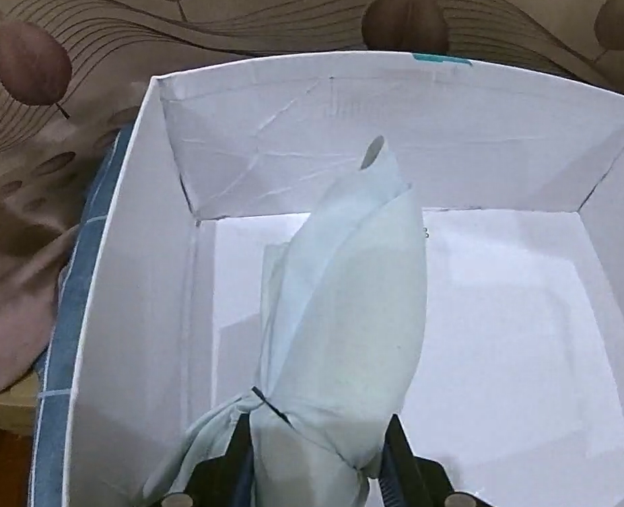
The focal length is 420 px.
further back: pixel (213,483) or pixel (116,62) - Pixel (116,62)
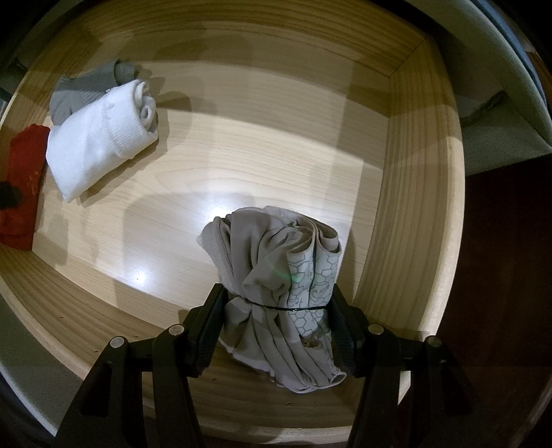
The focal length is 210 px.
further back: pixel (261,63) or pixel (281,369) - Pixel (261,63)
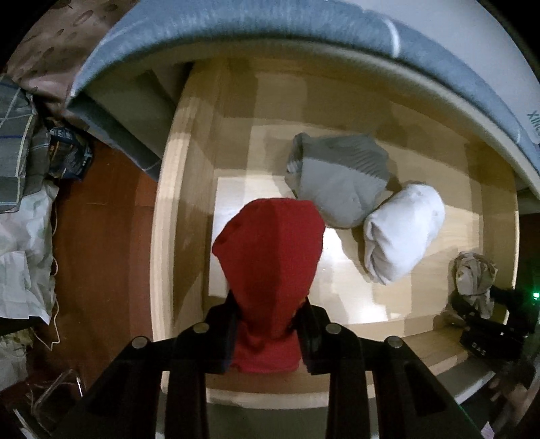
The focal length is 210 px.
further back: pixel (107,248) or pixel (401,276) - Pixel (107,248)
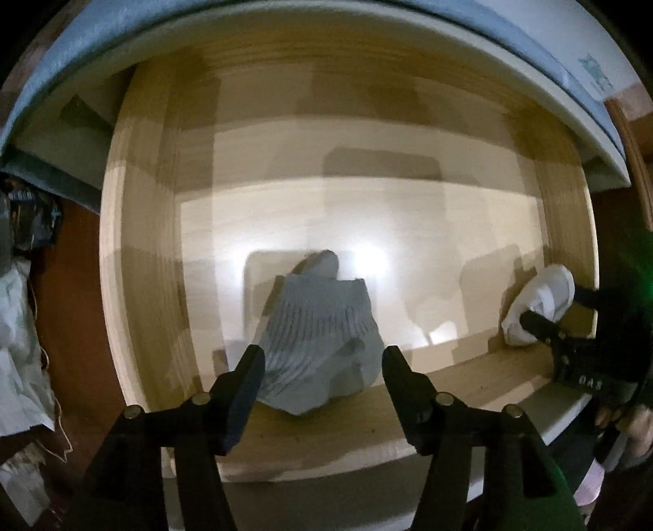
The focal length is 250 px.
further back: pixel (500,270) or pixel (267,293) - Pixel (500,270)
